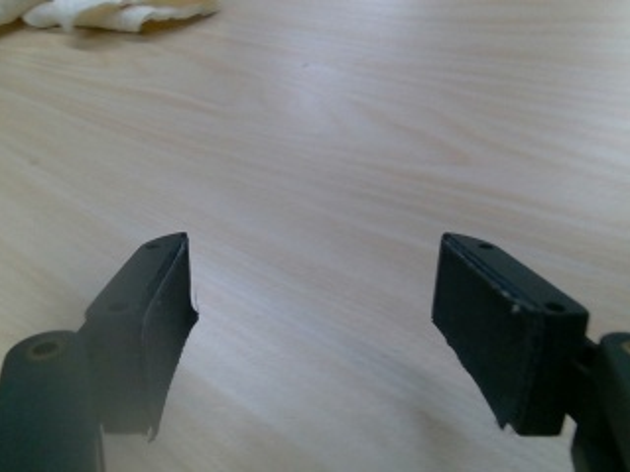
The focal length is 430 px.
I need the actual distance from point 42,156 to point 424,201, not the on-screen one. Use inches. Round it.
8 inches
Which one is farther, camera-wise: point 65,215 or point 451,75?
Point 451,75
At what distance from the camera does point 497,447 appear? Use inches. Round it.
5 inches
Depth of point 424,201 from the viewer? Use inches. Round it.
7 inches
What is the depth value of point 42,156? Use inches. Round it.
9 inches
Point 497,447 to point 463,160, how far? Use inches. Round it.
4 inches
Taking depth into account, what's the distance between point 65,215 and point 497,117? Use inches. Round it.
8 inches
